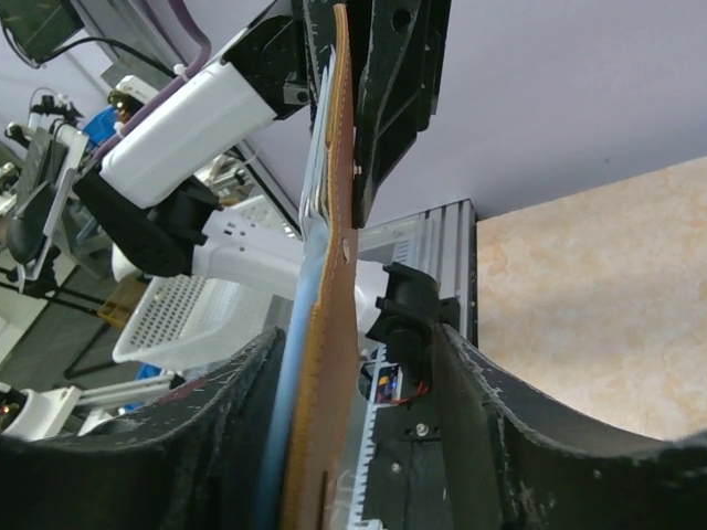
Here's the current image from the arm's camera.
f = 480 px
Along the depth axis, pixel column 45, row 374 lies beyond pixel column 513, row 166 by 237.8 centimetres.
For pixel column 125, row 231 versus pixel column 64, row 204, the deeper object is pixel column 64, row 204.
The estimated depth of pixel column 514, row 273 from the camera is 63.4 centimetres.
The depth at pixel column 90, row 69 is 336.0 centimetres.
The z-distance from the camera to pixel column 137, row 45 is 67.4 centimetres.
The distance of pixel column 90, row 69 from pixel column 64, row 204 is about 343.9 centimetres.
